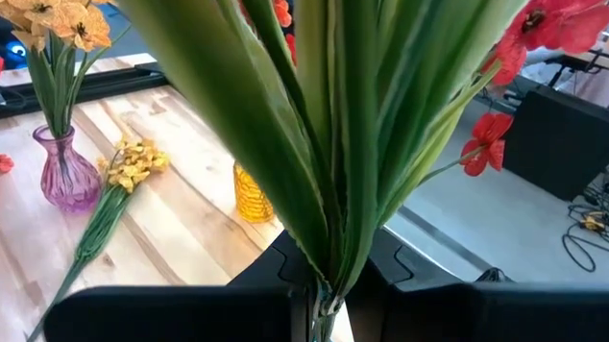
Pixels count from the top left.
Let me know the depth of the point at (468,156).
18.2 centimeters

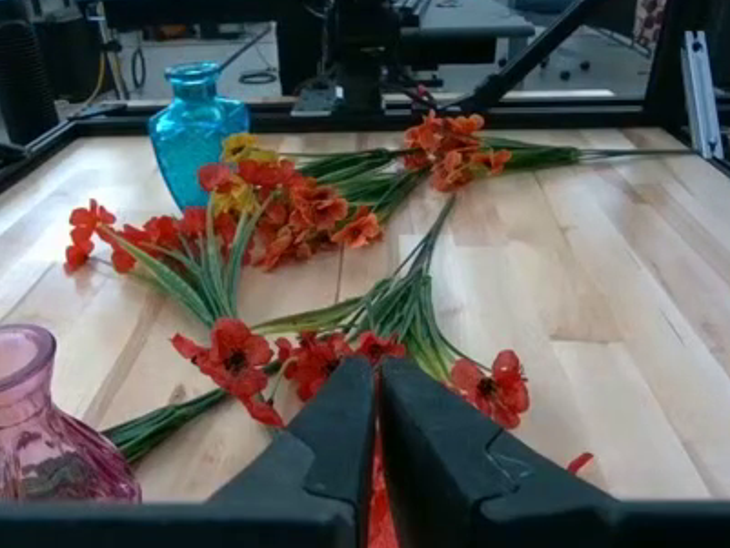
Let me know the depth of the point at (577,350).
35.8 centimeters

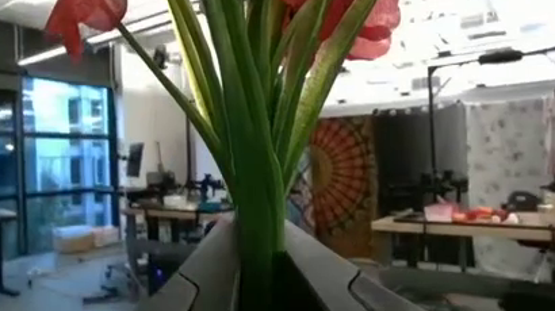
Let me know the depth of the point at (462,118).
434.5 centimeters

